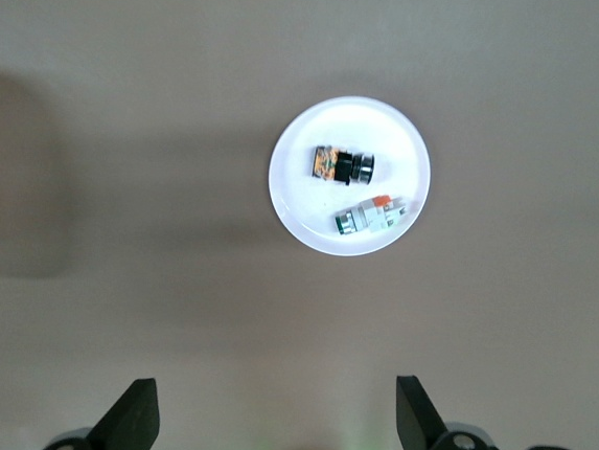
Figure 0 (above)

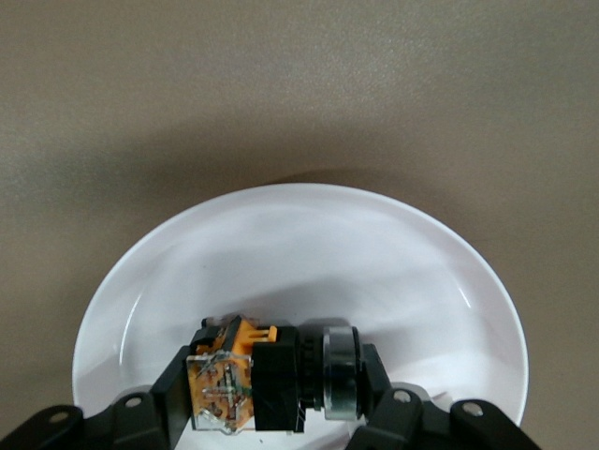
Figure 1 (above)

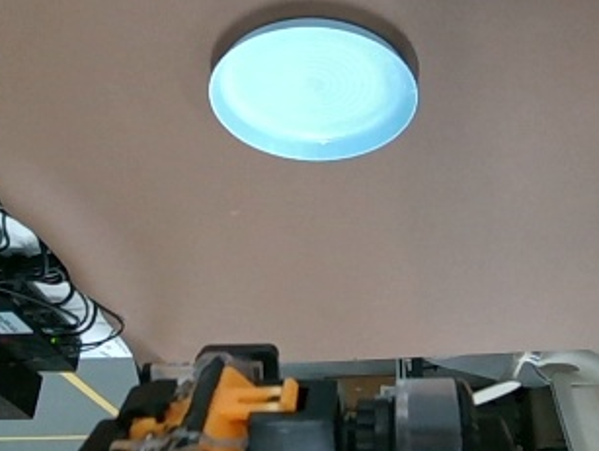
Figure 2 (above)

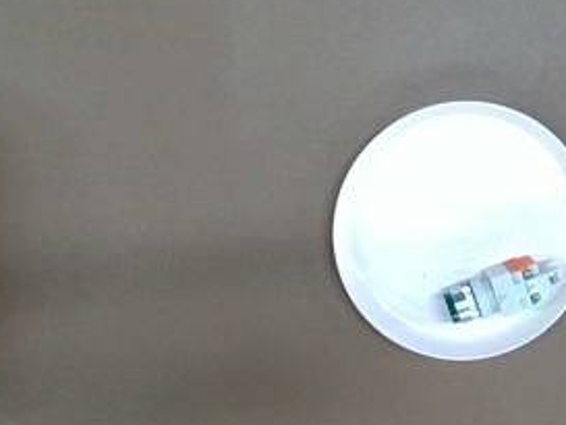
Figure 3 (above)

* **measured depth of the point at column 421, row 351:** 576 millimeters.
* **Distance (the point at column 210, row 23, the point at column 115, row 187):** 137 millimeters.
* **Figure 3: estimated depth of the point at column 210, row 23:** 582 millimeters.
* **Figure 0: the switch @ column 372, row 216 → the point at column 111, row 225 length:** 325 millimeters.
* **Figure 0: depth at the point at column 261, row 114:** 464 millimeters.
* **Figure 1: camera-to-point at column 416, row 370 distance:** 166 millimeters.
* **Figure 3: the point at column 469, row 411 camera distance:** 593 millimeters.
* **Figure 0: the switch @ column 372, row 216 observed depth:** 463 millimeters.
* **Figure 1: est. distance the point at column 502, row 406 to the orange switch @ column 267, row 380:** 109 millimeters.
